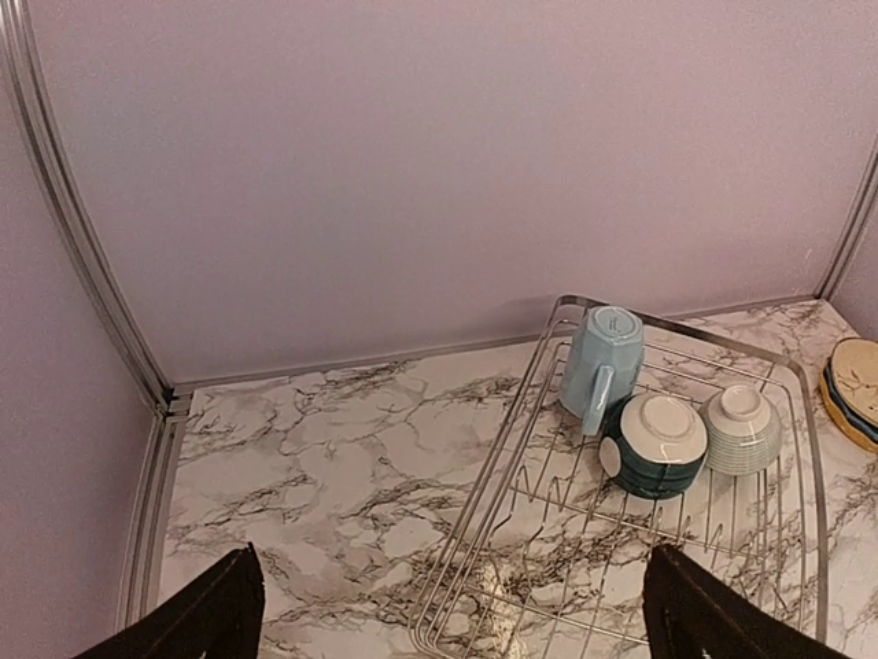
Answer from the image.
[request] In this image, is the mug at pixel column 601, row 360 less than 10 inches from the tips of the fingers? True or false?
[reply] false
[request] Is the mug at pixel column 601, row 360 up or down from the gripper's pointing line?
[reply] down
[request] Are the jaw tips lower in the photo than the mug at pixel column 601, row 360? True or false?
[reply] true
